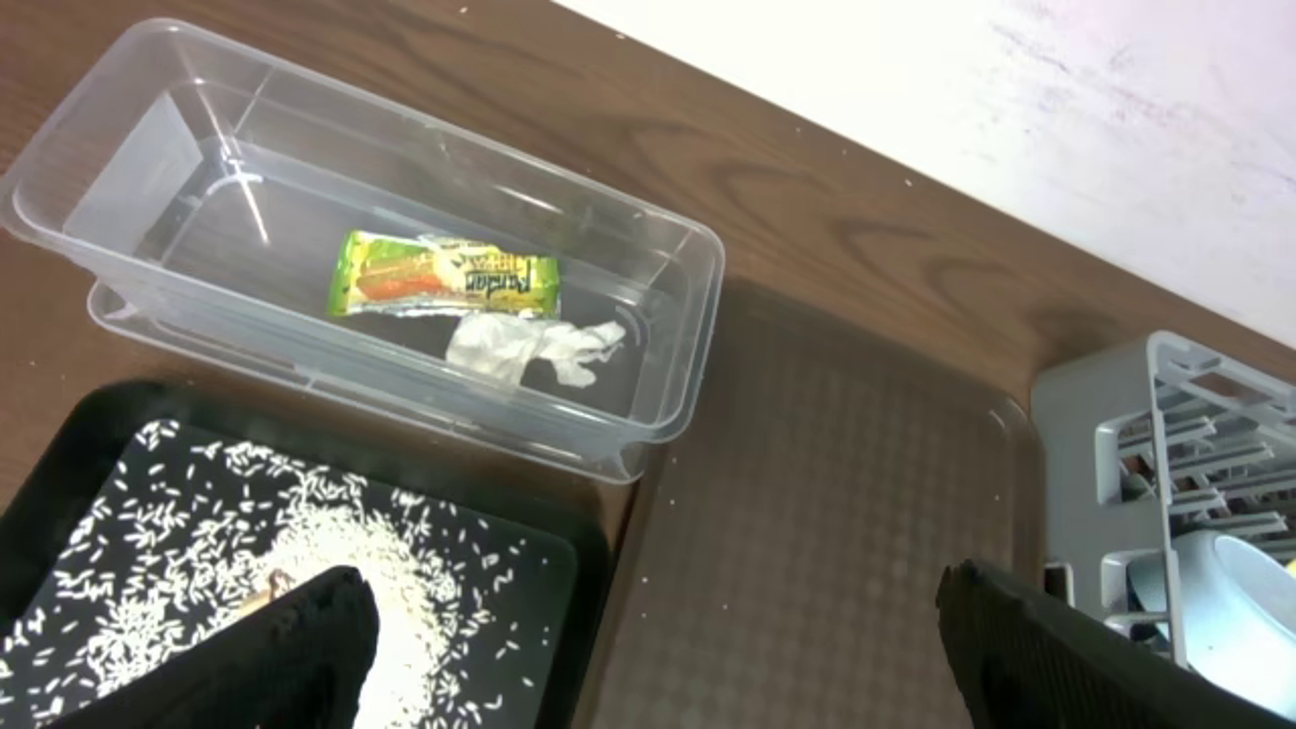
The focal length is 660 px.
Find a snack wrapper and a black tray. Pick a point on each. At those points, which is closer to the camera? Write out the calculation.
Snack wrapper: pixel (408, 276), depth ≈ 40.2 cm
Black tray: pixel (132, 403), depth ≈ 34.6 cm
Depths: 34.6 < 40.2
Answer: black tray
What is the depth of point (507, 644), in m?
0.36
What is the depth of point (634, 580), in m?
0.39
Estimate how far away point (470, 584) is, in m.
0.37
